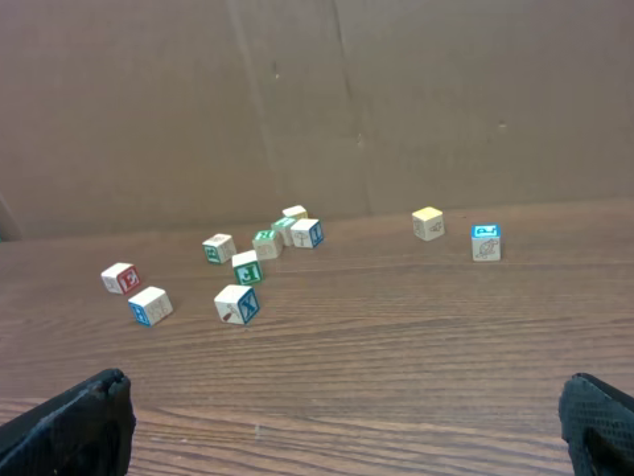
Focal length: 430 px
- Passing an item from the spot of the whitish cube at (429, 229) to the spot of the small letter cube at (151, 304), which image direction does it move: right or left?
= left
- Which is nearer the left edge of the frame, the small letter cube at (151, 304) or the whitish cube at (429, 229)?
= the small letter cube
